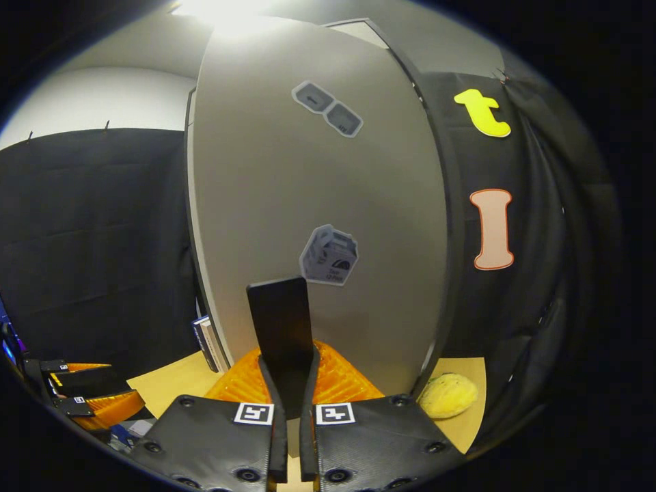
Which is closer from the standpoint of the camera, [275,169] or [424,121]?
[275,169]

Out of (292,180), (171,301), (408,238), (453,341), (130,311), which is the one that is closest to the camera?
(292,180)

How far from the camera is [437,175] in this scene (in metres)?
0.207

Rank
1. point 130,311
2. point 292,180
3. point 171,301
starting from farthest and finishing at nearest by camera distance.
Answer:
1. point 171,301
2. point 130,311
3. point 292,180

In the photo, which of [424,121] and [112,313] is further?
[112,313]

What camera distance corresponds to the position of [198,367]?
2.269ft

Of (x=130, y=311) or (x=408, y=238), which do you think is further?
(x=130, y=311)

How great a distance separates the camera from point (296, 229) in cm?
13.3

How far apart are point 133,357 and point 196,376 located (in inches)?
24.04

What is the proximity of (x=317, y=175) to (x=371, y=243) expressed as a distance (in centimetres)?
6.9

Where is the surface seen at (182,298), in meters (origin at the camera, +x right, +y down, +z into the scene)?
(-0.851, 0.355, 1.067)

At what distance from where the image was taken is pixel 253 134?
0.389ft

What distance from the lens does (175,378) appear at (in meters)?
0.578

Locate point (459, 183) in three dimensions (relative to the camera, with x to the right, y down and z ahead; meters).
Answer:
(0.145, -0.076, 0.200)

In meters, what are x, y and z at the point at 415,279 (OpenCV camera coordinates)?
(0.086, 0.035, 0.201)

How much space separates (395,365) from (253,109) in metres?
0.305

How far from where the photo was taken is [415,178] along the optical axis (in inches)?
7.42

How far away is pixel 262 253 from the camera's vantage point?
0.415 ft

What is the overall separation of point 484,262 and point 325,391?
29.90 inches

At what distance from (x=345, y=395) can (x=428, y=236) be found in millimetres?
181

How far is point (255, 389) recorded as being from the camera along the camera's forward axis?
75mm

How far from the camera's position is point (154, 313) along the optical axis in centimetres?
97.3

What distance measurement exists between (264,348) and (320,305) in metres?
0.053
